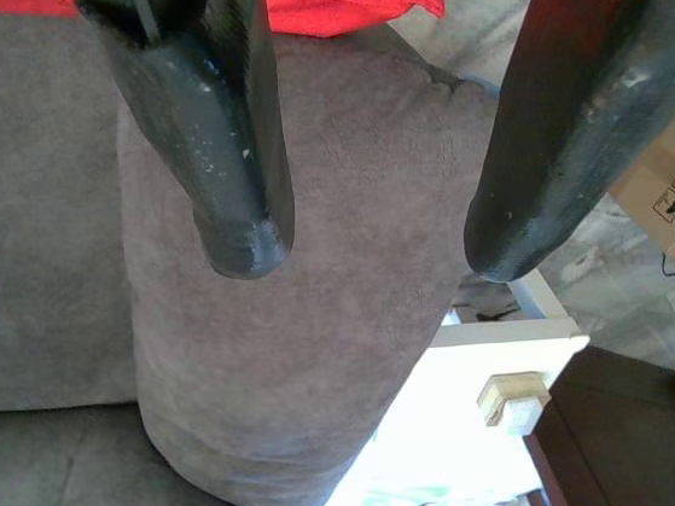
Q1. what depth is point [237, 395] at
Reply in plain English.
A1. From the viewpoint of this photo, point [237, 395] is 42.6 centimeters away.

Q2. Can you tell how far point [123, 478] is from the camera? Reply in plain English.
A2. In this image, the depth of point [123, 478] is roughly 57.5 centimeters.

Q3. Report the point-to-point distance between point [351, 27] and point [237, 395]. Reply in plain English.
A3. Measured in 3D, the distance from point [351, 27] to point [237, 395] is 31.5 centimeters.

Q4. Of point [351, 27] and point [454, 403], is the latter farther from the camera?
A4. yes

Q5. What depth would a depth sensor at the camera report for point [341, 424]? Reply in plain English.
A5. The camera is separated from point [341, 424] by 46.8 centimeters.

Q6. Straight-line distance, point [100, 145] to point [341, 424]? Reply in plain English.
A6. The segment joining point [100, 145] and point [341, 424] has a length of 33.2 centimeters.

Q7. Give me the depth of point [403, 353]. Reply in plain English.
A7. Seen from the camera, point [403, 353] lies at a depth of 40.1 centimeters.

